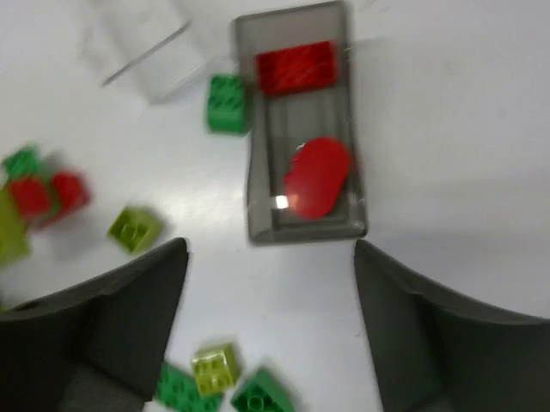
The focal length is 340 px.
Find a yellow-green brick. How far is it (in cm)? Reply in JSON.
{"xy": [215, 365], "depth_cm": 27.8}
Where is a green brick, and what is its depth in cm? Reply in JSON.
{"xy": [226, 113], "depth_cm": 27.8}
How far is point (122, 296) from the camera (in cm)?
8.9
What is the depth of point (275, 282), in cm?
29.0
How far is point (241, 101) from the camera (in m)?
0.275
